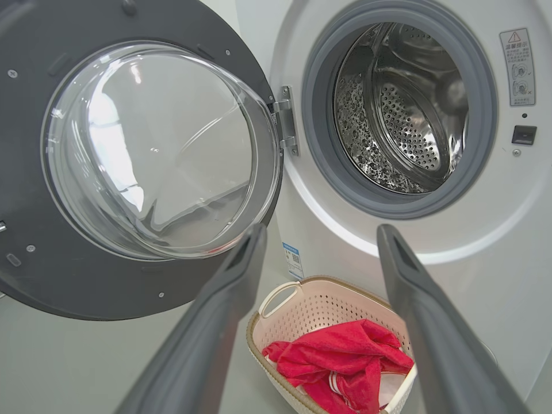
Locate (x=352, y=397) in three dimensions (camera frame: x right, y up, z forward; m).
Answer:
(0.123, -0.311, 0.425)

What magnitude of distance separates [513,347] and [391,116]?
574 millimetres

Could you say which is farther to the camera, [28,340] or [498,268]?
[28,340]

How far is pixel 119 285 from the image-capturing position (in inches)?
14.44

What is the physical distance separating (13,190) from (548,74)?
1.742 ft

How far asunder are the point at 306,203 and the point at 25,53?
44.4 centimetres

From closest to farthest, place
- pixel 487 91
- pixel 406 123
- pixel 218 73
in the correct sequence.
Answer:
pixel 487 91 < pixel 218 73 < pixel 406 123

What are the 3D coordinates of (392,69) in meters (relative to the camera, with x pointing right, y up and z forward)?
(0.281, 0.333, 0.680)

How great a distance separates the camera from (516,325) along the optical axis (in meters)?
0.346

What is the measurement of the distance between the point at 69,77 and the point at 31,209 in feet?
0.457

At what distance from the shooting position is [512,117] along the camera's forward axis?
287 mm

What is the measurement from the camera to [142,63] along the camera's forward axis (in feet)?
1.169

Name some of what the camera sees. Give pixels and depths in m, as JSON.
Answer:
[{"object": "grey rubber seal", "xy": [316, 132], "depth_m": 0.522}, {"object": "drum", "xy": [407, 115], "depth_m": 0.686}]

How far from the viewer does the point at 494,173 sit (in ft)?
1.063

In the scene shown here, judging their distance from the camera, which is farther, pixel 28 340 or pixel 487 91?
pixel 28 340

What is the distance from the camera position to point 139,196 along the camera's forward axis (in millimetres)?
375

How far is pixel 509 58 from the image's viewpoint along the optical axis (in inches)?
10.62

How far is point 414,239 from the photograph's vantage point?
441mm
